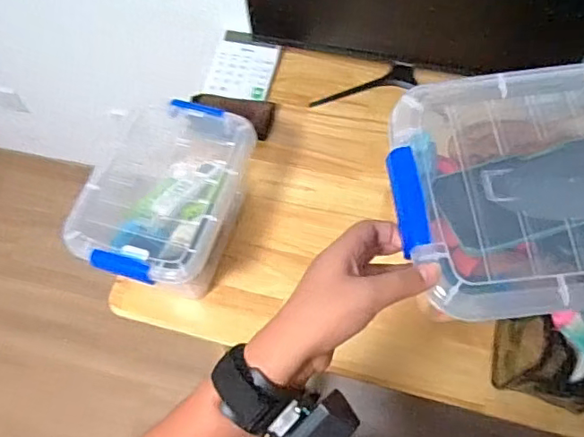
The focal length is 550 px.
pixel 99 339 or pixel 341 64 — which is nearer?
pixel 341 64

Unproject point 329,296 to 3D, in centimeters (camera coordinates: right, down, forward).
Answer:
(2.5, 5.3, 37.1)

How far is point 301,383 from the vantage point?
37.3 cm

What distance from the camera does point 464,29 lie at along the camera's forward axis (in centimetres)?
92.7

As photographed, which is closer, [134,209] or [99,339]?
[134,209]

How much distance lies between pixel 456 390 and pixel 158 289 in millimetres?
470

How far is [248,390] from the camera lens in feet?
1.143

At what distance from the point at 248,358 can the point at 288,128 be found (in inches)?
27.64

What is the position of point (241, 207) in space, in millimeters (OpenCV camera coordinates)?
(-85, -19, 927)

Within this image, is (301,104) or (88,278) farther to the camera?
(88,278)

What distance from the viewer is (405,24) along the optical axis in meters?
0.973

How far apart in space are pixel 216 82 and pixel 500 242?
0.760m

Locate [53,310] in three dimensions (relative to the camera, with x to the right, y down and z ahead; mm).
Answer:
(-779, 300, 1800)

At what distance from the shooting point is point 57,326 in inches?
71.11

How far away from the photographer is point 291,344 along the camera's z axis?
0.361 metres

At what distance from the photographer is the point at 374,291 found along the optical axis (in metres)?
0.370

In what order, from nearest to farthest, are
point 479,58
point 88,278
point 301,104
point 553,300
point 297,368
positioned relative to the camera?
point 297,368 → point 553,300 → point 479,58 → point 301,104 → point 88,278

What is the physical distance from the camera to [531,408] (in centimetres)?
76.3

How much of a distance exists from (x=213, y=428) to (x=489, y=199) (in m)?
0.264

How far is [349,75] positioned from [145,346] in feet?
3.901

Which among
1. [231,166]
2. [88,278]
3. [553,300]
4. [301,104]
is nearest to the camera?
[553,300]

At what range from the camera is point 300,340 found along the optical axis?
1.185 feet

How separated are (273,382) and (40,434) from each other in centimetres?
178.9
